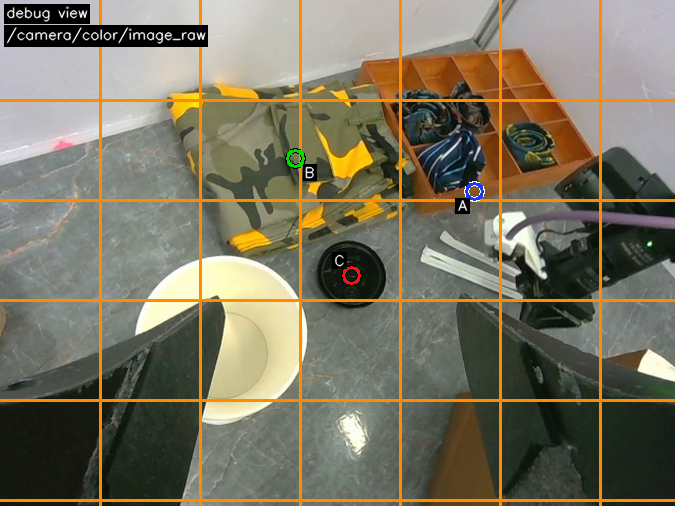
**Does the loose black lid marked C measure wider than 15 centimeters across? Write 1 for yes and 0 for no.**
0

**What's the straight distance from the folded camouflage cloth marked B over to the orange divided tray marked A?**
27 centimeters.

